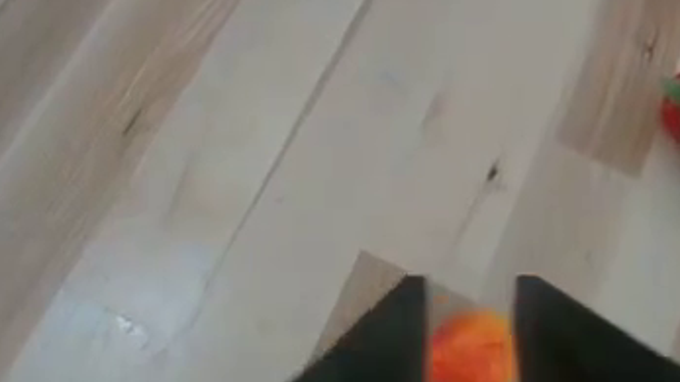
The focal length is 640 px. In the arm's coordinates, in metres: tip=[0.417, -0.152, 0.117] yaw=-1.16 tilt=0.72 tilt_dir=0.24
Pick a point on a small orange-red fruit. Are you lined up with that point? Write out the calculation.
Small orange-red fruit: pixel (473, 357)
Spot straight below the gripper: (400, 368)
Offset right in the image ≈ 0.021 m
Offset up in the image ≈ 0.001 m
Image right, in the arm's axes = (cos(yaw), sin(yaw)) = (cos(-1.16), sin(-1.16)) = (0.399, -0.917)
Image up, in the arm's axes = (-sin(yaw), cos(yaw)) = (0.917, 0.399)
Move = offset right * image right + offset up * image up = 0.021 * (0.399, -0.917) + 0.001 * (0.917, 0.399) = (0.009, -0.019) m
New position = tip + move = (0.417, -0.152) + (0.009, -0.019) = (0.426, -0.171) m
Distance to move = sqrt(0.009^2 + (-0.019)^2) = 0.021 m
Lined up (within 0.02 m)? 0.021 >= 0.02, so no
